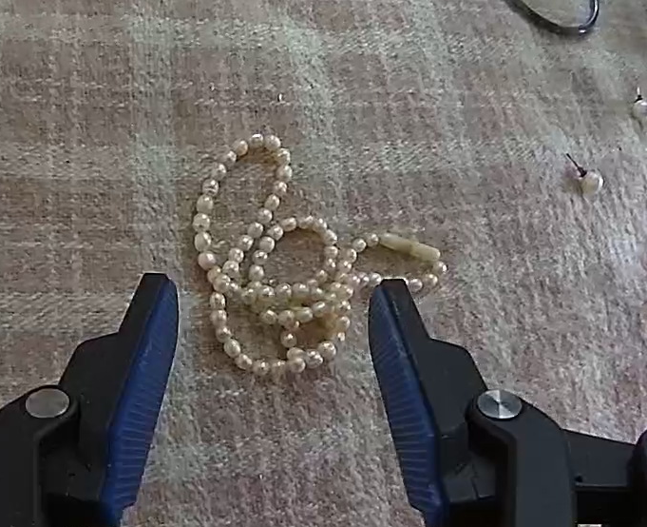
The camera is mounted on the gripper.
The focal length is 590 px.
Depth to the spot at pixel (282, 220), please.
Roughly 0.157m.
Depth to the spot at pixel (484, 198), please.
Roughly 0.181m.
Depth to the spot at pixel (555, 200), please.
Roughly 0.192m.
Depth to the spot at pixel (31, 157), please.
Roughly 0.136m.
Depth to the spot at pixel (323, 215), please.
Roughly 0.162m.
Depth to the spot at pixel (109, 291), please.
Roughly 0.138m.
